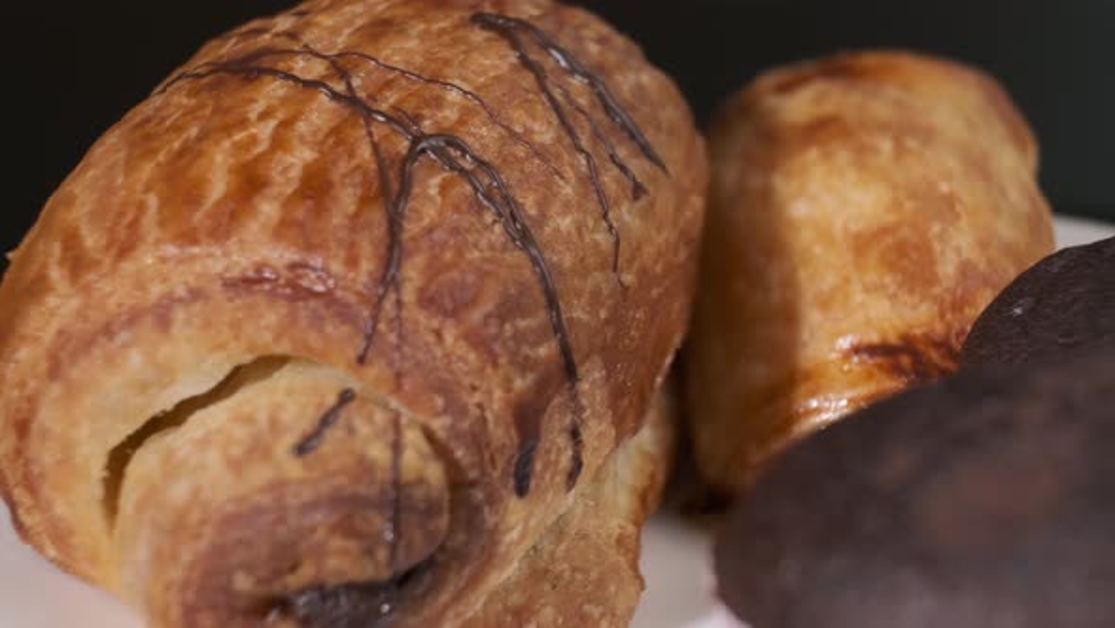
Along the camera's viewing axis, the golden baked pastry at (849, 244) is 0.319 m out.
